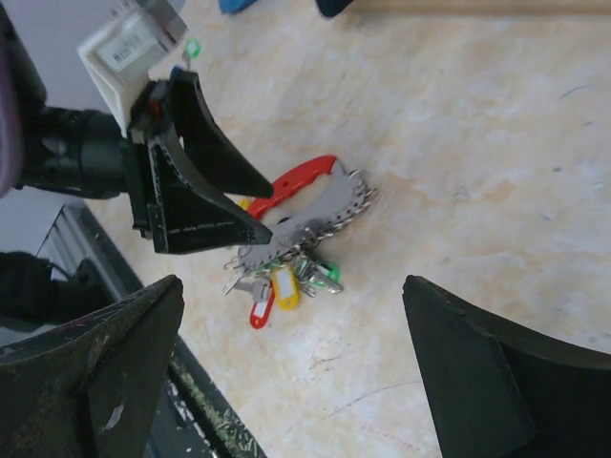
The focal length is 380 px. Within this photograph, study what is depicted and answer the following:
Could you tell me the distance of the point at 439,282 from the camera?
0.271 metres

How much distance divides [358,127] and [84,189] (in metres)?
0.238

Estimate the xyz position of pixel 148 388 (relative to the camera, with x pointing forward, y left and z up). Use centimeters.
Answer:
(11.4, 4.8, -4.8)

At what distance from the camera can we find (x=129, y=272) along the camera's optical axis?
0.541 metres

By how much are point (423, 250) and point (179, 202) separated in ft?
0.599

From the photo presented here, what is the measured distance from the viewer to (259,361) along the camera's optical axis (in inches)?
13.65

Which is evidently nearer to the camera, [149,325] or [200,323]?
[149,325]

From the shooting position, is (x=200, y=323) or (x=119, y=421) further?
(x=200, y=323)

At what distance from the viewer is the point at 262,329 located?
356 millimetres

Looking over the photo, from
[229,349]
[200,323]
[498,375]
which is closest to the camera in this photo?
[498,375]

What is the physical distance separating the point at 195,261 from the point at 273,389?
0.614 feet

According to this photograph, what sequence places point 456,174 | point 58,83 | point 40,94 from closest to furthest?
point 40,94, point 456,174, point 58,83

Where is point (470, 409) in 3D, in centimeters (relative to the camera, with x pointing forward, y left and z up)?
(9.5, -4.2, -4.5)

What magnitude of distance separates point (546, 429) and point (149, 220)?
24.6cm

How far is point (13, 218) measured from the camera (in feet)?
2.322

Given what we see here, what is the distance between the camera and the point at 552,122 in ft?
0.840

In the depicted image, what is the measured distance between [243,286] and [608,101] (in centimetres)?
33.0

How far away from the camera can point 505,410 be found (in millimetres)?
78

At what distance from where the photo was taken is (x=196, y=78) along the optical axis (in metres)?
0.278

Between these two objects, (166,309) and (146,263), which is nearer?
(166,309)

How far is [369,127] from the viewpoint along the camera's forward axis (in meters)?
0.349

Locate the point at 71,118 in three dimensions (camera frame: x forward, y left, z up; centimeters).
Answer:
(24.7, 15.7, 7.6)

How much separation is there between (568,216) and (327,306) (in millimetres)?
186
